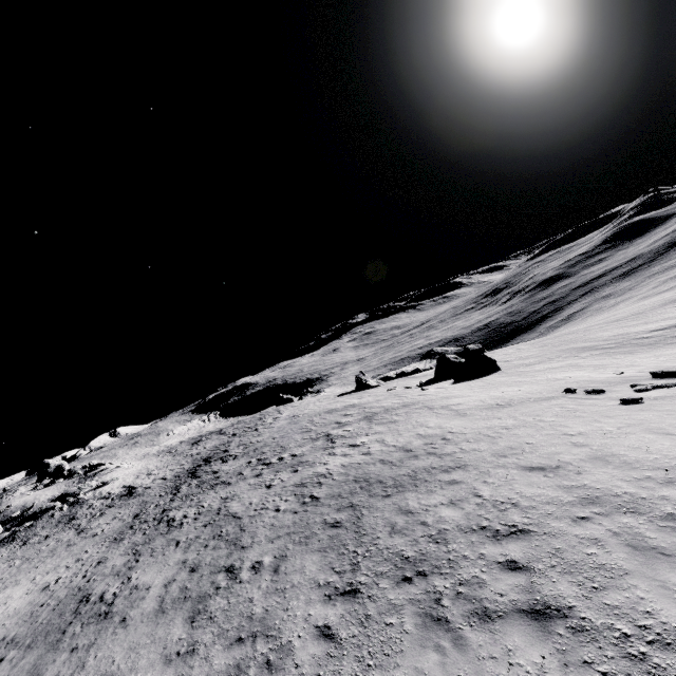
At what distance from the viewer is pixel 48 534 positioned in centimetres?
2939

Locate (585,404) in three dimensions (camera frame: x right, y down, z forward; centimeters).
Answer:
(1100, 293, 1501)

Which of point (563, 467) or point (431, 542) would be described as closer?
point (431, 542)

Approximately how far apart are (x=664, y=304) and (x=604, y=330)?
53.6 feet

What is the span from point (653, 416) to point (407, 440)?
362 inches

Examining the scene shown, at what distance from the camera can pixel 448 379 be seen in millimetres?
34375

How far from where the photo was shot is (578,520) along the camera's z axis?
294 inches

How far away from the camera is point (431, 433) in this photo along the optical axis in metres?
16.2

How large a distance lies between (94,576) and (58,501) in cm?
2884

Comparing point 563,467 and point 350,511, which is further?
point 350,511

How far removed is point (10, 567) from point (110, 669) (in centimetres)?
2468

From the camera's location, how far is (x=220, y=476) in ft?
79.4

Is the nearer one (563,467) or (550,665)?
(550,665)

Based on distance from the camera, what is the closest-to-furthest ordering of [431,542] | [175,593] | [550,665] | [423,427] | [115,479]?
1. [550,665]
2. [431,542]
3. [175,593]
4. [423,427]
5. [115,479]

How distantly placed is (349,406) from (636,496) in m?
24.4

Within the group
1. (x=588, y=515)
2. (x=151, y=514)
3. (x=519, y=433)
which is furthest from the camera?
(x=151, y=514)

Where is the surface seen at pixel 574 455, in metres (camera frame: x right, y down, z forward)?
(7.16, 3.57, 10.25)

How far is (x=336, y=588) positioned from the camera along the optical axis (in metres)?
8.19

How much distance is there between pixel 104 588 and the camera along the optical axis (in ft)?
45.8

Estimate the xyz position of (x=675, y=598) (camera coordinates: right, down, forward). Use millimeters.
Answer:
(5148, 3972, 5156)

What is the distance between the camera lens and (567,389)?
18.0 m

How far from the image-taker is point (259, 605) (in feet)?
28.6

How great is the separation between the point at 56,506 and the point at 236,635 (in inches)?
1560
